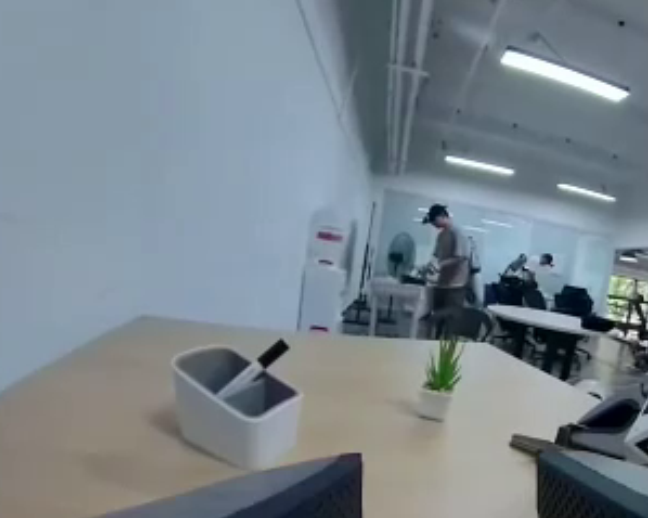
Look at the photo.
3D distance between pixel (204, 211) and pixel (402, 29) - 2.2 m
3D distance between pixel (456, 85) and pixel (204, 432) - 5.2 m
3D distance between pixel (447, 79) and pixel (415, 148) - 1.2 m
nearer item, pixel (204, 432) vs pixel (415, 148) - Pixel (204, 432)
